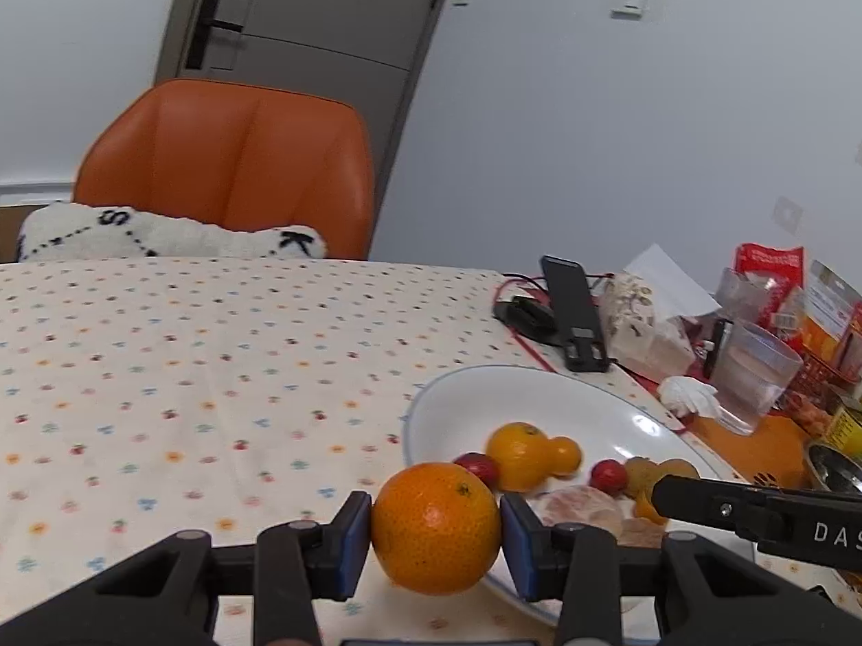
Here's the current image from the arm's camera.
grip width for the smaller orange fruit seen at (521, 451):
32mm
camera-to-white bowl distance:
297mm
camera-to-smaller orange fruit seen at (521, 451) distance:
265mm
